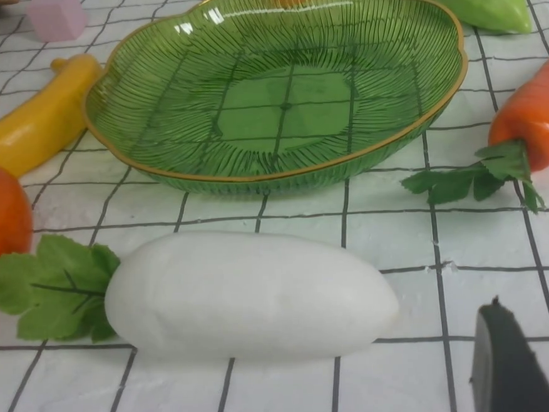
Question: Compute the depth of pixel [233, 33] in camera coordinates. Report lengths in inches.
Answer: About 18.0 in.

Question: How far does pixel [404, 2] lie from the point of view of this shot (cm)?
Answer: That's 42.0 cm.

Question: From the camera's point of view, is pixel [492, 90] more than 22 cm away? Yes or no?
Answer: Yes

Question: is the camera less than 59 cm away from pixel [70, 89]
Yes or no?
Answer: Yes

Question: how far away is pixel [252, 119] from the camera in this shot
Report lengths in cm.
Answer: 39.6 cm.

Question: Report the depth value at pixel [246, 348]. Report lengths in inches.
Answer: Roughly 9.2 in.

